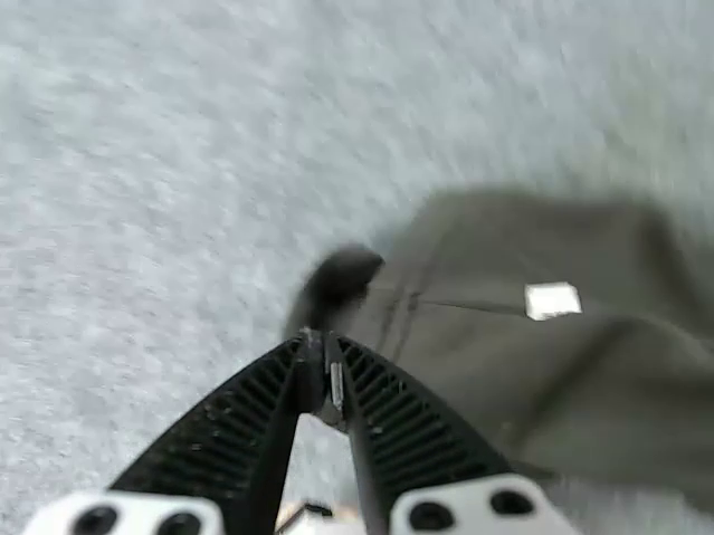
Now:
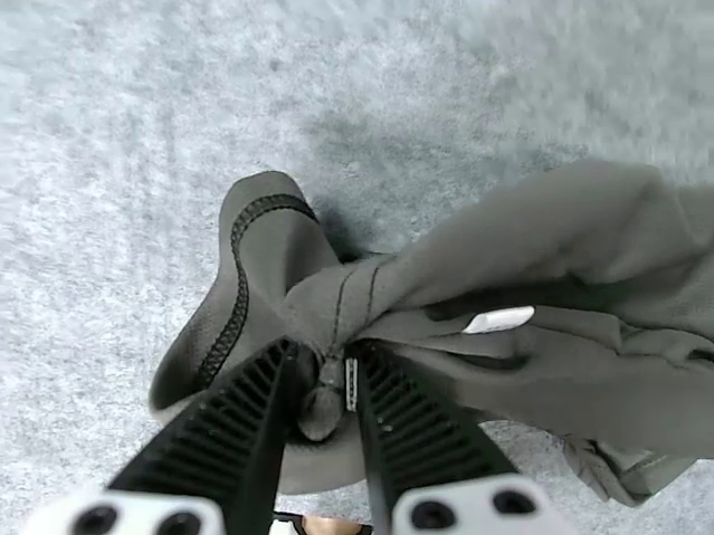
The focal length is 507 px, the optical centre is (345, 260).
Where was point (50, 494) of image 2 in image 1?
[86, 464]
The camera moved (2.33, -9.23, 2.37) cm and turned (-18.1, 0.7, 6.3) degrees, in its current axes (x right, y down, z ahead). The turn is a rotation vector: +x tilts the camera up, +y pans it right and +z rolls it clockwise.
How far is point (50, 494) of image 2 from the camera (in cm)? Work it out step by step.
Same point in image 1: (86, 464)
Lens distortion: small
Corrected for the turn = (86, 464) rotated by (18.1, -0.7, -6.3) degrees = (113, 320)
Parallax in y = 320 − 494 = -174 px
Pixels from centre = 320 − 260 = 60 px
Depth = (focal length × move down − pixels from centre × move ahead) / parallax = (507 × (-9.23) − 60 × 2.37) / (-174) = (-4679.61 − 142.2) / (-174) = -4821.81 / (-174) = 27.7 cm
